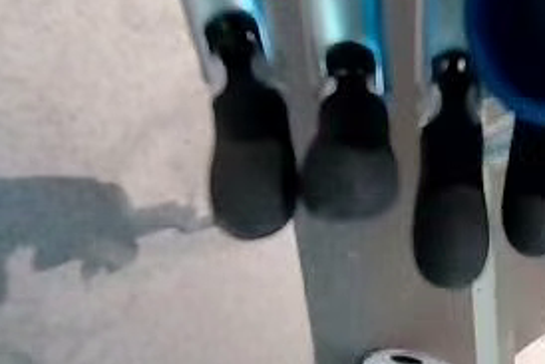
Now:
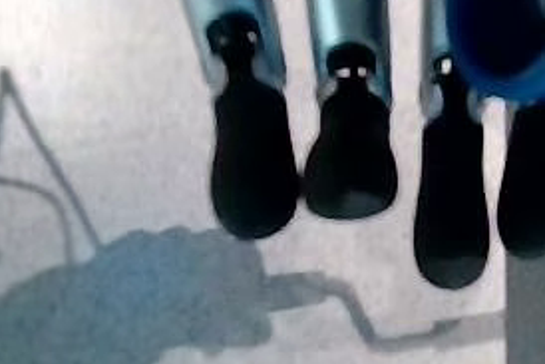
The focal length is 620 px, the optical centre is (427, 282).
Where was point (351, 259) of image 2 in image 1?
[136, 165]
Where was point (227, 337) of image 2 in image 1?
[42, 244]
